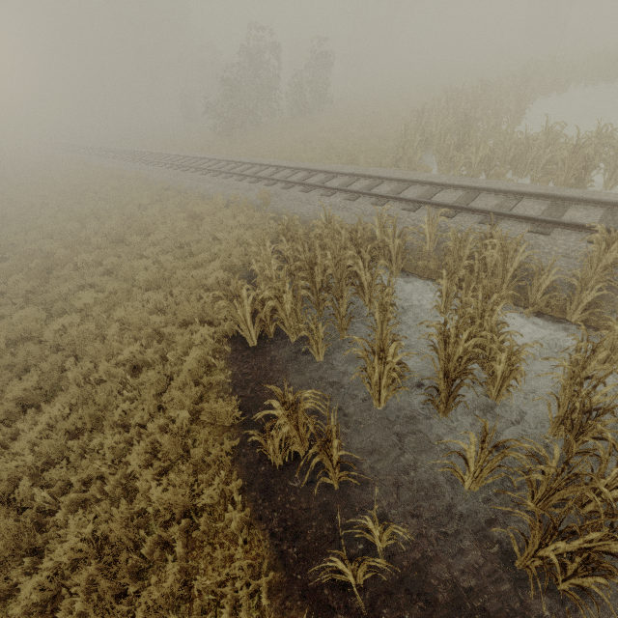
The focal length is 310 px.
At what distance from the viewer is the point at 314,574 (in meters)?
4.07

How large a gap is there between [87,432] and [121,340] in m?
2.18

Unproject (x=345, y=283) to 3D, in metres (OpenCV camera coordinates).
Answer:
(0.90, -0.64, 7.68)

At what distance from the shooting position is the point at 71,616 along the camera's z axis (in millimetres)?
3973

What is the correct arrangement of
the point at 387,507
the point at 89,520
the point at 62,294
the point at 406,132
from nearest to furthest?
1. the point at 387,507
2. the point at 89,520
3. the point at 62,294
4. the point at 406,132

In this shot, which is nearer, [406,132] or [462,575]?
[462,575]

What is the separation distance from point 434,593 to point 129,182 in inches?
965

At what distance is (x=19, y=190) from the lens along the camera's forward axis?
25812 mm

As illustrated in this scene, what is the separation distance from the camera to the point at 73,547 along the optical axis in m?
4.32

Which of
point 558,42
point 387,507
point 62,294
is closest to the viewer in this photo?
point 387,507

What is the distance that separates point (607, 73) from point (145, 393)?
3323 cm

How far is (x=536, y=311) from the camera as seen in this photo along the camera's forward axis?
682 cm

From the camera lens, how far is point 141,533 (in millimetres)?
4566

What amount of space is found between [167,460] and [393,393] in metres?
3.97

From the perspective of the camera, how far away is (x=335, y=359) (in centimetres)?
682

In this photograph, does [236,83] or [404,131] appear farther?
[236,83]

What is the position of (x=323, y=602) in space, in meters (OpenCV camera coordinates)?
(0.17, 3.65, 3.85)

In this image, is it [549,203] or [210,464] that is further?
[549,203]

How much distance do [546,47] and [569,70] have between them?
24674mm

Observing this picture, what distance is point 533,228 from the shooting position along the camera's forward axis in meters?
8.00
